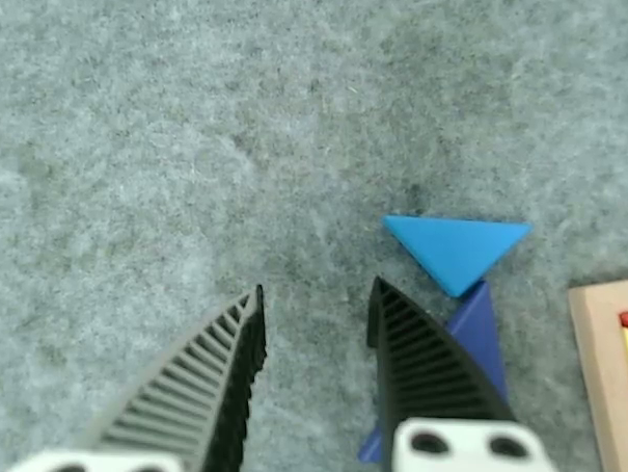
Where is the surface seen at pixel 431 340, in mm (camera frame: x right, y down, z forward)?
(26, 23, 102)

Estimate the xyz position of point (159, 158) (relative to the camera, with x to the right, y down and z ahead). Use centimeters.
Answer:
(-5.3, -2.6, 16.0)

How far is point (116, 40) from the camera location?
0.550ft

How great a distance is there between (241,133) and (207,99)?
0.057 feet

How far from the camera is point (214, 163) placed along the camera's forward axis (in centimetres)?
16.0

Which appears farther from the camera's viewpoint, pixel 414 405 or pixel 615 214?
pixel 615 214

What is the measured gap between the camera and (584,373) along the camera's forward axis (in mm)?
150

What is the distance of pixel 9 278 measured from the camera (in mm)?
151

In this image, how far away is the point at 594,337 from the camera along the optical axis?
147mm

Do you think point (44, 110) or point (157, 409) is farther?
point (44, 110)

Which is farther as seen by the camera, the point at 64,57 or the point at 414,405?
the point at 64,57

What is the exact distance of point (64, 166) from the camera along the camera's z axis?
0.521 feet

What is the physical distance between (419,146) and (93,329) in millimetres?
123

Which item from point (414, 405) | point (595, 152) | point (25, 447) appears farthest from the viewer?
point (595, 152)

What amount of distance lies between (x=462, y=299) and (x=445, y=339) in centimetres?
5.6

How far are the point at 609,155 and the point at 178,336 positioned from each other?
0.522 feet

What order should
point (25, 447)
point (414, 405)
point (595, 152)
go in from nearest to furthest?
point (414, 405) → point (25, 447) → point (595, 152)

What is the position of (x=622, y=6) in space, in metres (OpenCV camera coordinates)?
(0.115, -0.086, 0.174)

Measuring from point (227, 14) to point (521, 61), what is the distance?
0.352ft

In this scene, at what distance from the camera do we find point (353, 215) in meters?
0.16

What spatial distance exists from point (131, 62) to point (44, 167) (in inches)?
1.84

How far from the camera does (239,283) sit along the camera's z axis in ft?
0.50

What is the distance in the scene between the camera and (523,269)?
0.515 feet
